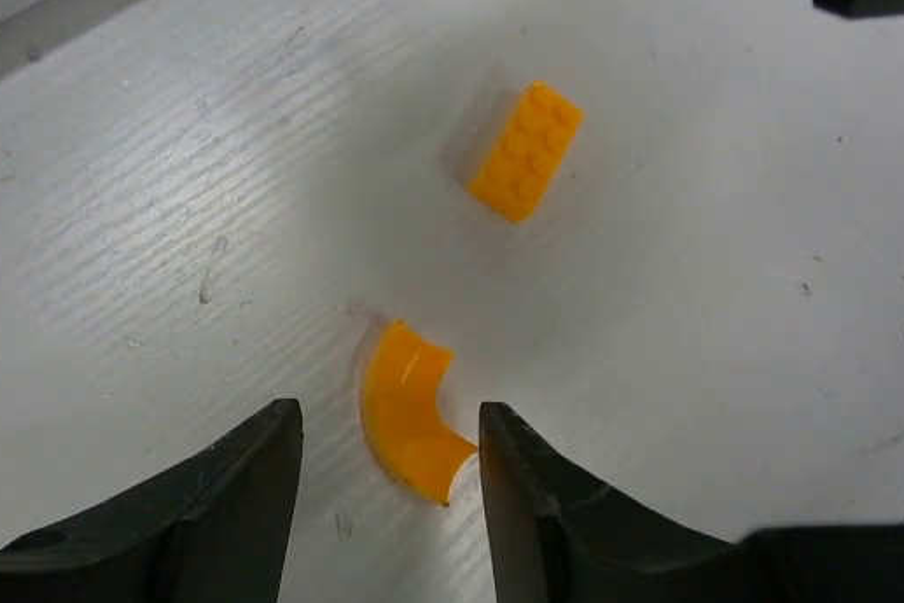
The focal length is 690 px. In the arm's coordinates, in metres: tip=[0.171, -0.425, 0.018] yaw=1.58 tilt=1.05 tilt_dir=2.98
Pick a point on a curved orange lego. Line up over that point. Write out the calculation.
Curved orange lego: pixel (415, 446)
Spot straight below the gripper: (390, 417)
Offset right in the image ≈ 0.006 m
Offset up in the image ≈ -0.006 m
Image right, in the arm's axes = (cos(yaw), sin(yaw)) = (cos(1.58), sin(1.58)) = (-0.009, 1.000)
Image up, in the arm's axes = (-sin(yaw), cos(yaw)) = (-1.000, -0.009)
Move = offset right * image right + offset up * image up = 0.006 * (-0.009, 1.000) + (-0.006) * (-1.000, -0.009) = (0.006, 0.006) m
Target = tip + move = (0.171, -0.425) + (0.006, 0.006) = (0.177, -0.419) m
Distance to move = sqrt(0.006^2 + 0.006^2) = 0.008 m
Lined up before the move (within 0.02 m)? 0.008 < 0.02, so yes
